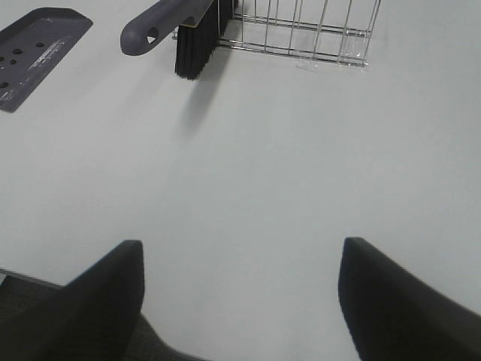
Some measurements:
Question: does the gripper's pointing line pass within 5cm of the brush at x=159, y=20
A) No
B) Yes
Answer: A)

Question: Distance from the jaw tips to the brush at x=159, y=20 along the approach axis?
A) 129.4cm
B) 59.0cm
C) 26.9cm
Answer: C)

